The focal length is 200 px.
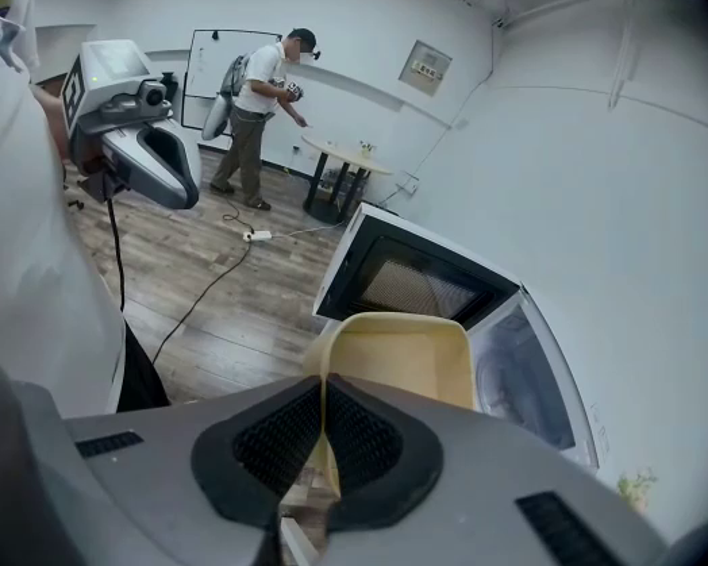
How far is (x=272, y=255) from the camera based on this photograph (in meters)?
1.46

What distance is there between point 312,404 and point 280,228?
1.81 meters

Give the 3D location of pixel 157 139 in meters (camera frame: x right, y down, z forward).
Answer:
(-0.193, -0.145, 0.120)

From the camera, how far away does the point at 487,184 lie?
5.018 ft

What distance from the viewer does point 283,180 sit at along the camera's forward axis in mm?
2356

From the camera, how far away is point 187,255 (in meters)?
1.11

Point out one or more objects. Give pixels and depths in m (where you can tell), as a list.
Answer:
- round table (343, 164)
- container (412, 358): 0.176 m
- open door (412, 284): 0.359 m
- person (258, 110): 1.124 m

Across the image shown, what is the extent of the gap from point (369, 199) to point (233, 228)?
208.8 cm

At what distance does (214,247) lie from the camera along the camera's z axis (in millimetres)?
1257

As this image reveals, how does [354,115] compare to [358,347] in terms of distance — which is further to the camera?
[354,115]

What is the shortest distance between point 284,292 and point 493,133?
2.33m

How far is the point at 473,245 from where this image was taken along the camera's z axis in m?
1.58

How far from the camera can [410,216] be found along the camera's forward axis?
2.70 metres

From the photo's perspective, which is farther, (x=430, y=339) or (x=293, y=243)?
(x=293, y=243)

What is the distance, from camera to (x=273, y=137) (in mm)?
2153

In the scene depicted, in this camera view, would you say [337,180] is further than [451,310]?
Yes

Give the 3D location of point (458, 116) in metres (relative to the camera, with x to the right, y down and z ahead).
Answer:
(1.386, -2.048, 2.018)

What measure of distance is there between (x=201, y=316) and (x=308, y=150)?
2423mm
